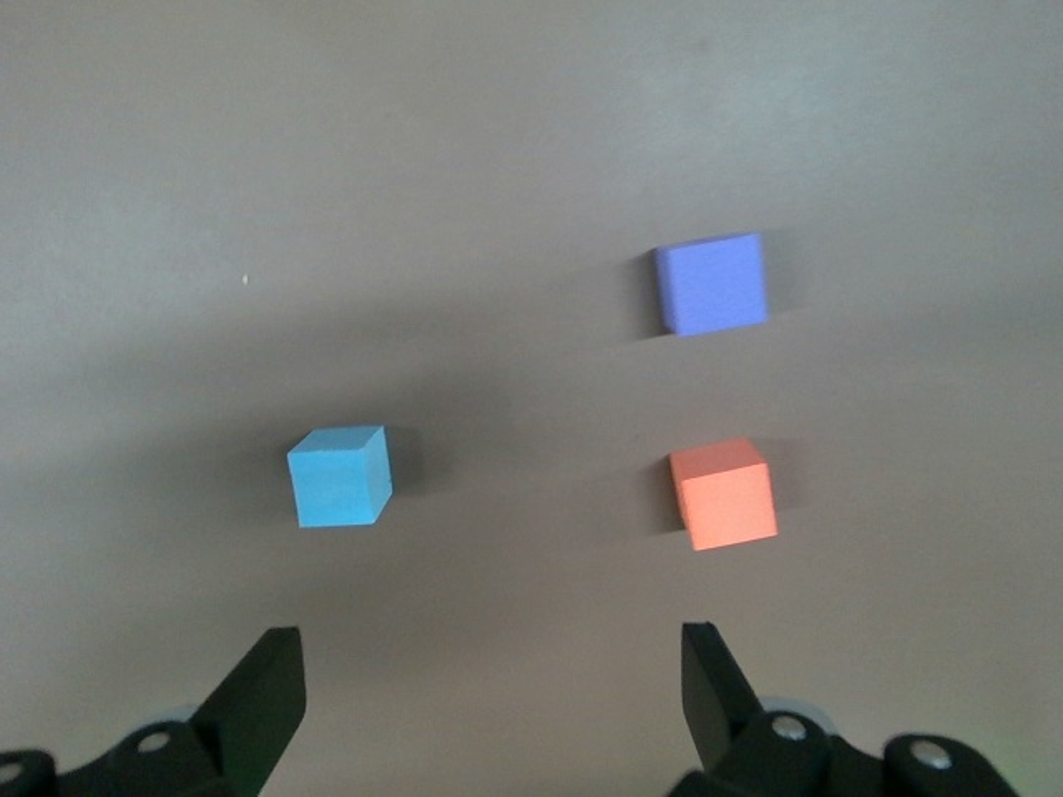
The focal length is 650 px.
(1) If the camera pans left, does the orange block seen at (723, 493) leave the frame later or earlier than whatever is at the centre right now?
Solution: Earlier.
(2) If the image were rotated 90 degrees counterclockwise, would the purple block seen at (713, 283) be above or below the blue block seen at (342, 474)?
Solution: Above.
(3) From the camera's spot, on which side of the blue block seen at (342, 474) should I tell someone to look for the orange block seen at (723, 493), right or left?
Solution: Right.
